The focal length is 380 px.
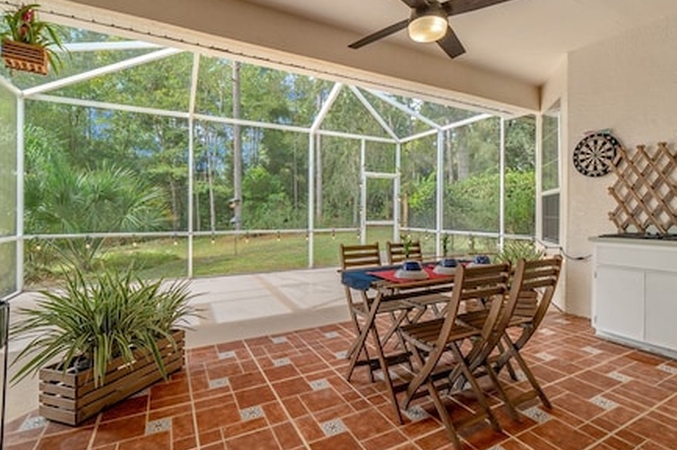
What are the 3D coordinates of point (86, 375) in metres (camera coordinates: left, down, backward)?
(1.41, 0.84, -2.25)

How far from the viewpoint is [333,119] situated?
6.36 metres

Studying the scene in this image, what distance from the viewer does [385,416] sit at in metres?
2.21

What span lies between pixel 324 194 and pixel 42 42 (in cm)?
449

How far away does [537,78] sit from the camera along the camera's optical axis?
15.3 ft

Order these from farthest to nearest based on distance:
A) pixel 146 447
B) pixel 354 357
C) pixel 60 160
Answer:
pixel 60 160, pixel 354 357, pixel 146 447

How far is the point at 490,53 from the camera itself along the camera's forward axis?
392cm

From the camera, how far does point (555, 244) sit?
14.4ft

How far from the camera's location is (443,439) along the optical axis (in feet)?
6.49

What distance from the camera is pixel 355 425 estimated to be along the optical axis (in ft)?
6.97

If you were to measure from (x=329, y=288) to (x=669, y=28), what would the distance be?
14.8 ft

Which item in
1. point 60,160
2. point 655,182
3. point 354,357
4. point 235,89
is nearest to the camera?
point 354,357

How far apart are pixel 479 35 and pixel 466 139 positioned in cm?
270

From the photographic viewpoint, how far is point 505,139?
17.8ft

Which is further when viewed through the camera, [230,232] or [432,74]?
[230,232]

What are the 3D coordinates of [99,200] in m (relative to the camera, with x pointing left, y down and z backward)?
(2.97, -0.32, -4.92)

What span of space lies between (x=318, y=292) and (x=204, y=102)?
10.5 feet

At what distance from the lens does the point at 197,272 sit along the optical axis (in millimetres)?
5687

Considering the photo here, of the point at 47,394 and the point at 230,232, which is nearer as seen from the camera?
the point at 47,394

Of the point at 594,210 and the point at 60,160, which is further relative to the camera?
the point at 60,160

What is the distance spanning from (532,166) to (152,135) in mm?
5323

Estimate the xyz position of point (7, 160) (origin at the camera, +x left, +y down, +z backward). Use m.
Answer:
(3.85, -0.77, -4.64)

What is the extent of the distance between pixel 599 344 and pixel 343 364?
2254 millimetres
